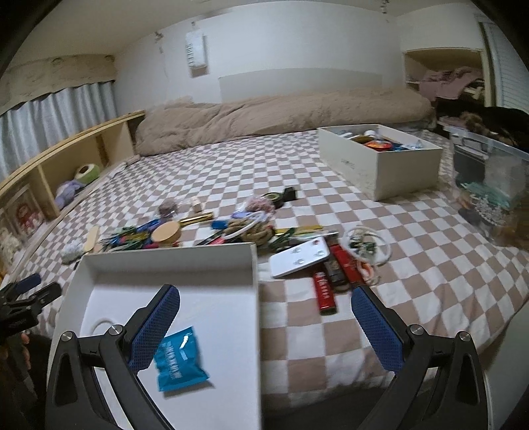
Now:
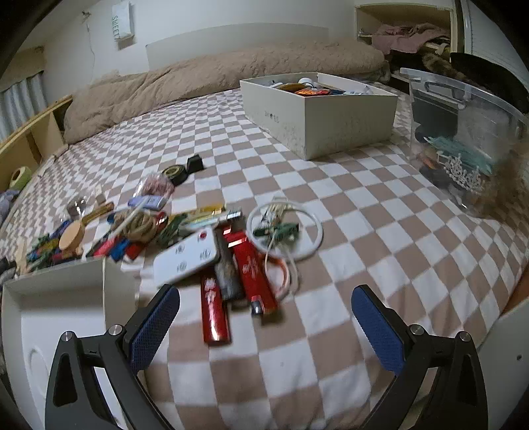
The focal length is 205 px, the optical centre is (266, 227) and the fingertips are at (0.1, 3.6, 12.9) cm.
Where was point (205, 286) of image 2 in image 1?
[316, 275]
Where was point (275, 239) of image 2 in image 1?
[364, 250]
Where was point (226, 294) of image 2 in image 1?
[334, 280]
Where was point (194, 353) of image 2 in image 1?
[309, 319]
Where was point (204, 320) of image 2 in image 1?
[318, 296]
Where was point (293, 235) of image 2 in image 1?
[371, 250]
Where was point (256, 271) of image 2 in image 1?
[353, 266]
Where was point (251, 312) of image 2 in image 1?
[348, 293]
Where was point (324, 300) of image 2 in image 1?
[395, 289]
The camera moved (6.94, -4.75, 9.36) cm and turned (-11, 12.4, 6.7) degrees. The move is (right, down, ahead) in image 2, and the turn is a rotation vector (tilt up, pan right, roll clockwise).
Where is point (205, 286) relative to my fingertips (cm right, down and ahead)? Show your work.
Match in image 1: (316, 275)
Lens distortion: too large to triangulate
Estimated depth ≈ 17.8 cm
Right of the camera ≈ -5.7 cm
Down from the camera ≈ 5.4 cm
Offset = (right, down, depth) − fingertips = (-5.7, 5.4, 17.8) − (0.1, 3.6, 12.9) = (-5.8, 1.8, 4.9) cm
Between the fingers? no
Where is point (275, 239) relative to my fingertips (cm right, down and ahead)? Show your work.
Match in image 1: (364, 250)
Lens distortion: too large to triangulate
Estimated depth ≈ 20.1 cm
Right of the camera = (x − centre x) × depth ÷ focal length = (275 − 266) × 20.1 ÷ 205 = 0.9 cm
Down from the camera = (y − centre y) × depth ÷ focal length = (239 − 227) × 20.1 ÷ 205 = 1.2 cm
Offset = (right, down, depth) − fingertips = (0.9, 1.2, 20.1) − (0.1, 3.6, 12.9) = (0.8, -2.4, 7.2) cm
Between the fingers? no
